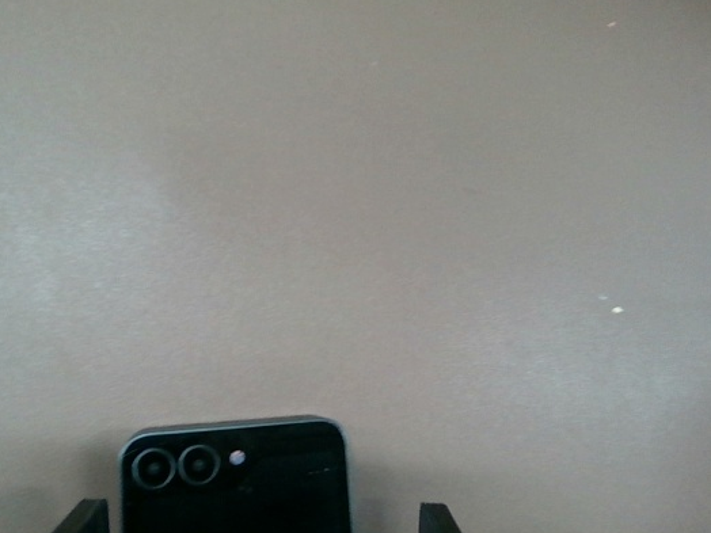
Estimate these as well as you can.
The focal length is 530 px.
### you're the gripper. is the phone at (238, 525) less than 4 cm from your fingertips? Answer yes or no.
Yes.

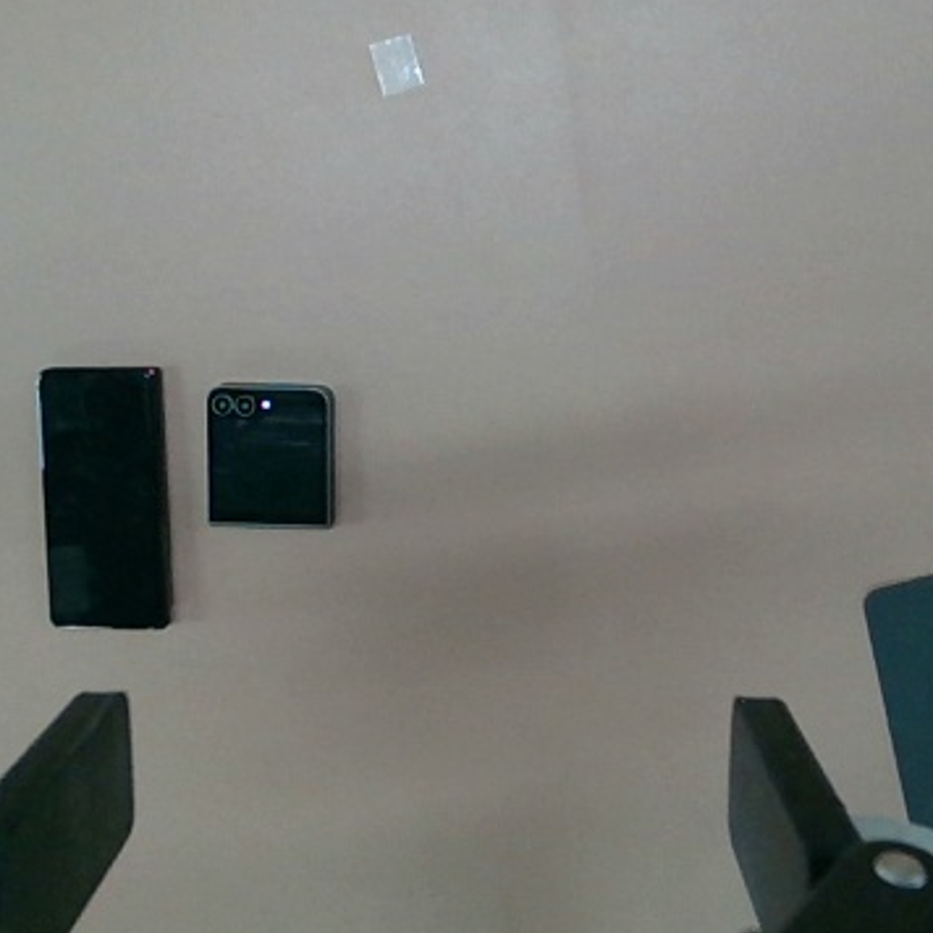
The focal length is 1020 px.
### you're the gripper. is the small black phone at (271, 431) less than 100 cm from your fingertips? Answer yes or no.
Yes.

